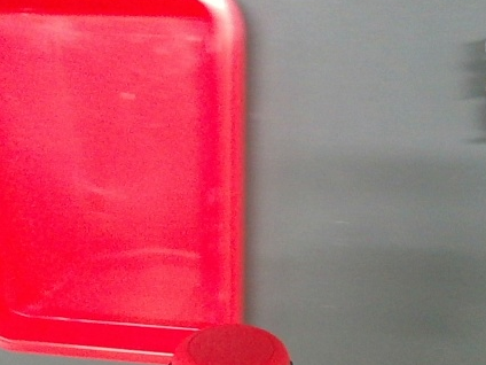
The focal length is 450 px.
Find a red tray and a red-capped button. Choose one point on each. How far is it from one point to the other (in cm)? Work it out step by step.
Red tray: pixel (83, 152), depth ~ 38.6 cm
Red-capped button: pixel (229, 364), depth ~ 13.7 cm
Difference in the image plane ~ 18.4 cm
Depth difference = 38.6 - 13.7 = 24.9 cm
Straight-line distance = sqrt(difference in the image plane**2 + depth difference**2) = sqrt(18.4**2 + 24.9**2) = 31.0 cm
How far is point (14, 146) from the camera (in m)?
0.390
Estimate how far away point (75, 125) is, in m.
0.378
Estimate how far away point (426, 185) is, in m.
0.367
